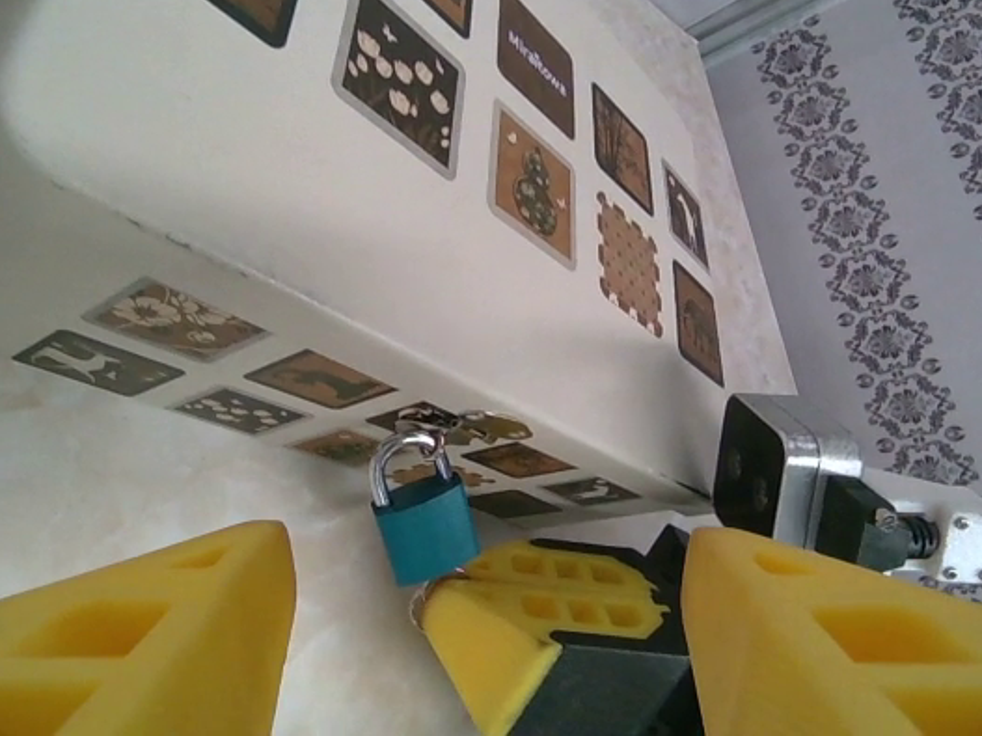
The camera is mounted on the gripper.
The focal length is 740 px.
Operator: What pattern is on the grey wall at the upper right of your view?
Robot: It has vertical bands of dark, ornate floral motifs.
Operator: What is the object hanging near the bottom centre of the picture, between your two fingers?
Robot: A teal padlock
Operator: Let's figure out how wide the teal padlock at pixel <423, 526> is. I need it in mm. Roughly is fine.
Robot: 25 mm
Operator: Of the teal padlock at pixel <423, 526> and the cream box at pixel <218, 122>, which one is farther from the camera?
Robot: the teal padlock
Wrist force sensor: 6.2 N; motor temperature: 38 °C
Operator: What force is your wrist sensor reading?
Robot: The wrist force sensor reads 6.2 N.
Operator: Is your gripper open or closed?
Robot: Your gripper is open, with a wide gap between its two fingers.
